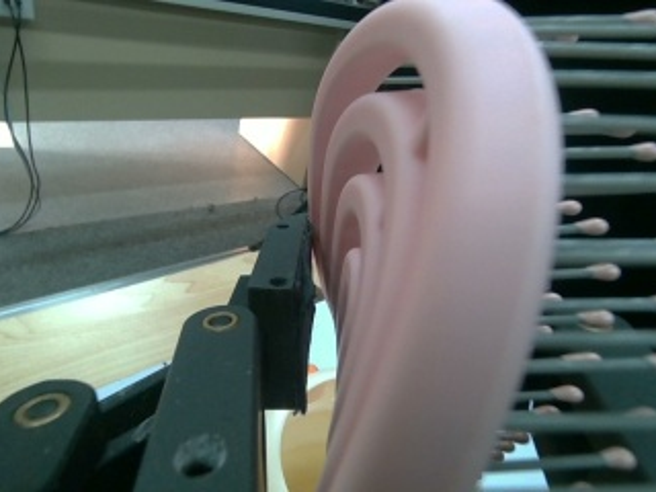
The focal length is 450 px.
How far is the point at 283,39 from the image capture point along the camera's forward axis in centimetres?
153.9

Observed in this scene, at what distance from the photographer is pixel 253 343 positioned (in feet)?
0.227

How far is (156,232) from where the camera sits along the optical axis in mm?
1482

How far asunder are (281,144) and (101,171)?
0.740 meters

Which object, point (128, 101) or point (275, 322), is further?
point (128, 101)

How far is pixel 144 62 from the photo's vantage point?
1.305 metres

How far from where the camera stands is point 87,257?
1.316m

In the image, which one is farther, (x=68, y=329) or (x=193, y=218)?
(x=193, y=218)

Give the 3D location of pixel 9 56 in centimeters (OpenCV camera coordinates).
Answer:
(-78.3, -46.6, 109.1)

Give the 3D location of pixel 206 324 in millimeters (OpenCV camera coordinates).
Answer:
(-20, 13, 74)

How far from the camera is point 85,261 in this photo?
130.4 cm

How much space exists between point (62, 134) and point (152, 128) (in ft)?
1.244

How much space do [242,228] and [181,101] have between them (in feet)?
1.551

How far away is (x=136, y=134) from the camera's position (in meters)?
1.988

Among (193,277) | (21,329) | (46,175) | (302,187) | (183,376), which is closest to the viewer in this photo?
(183,376)

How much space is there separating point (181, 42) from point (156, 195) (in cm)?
56.6

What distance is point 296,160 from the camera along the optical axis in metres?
1.935
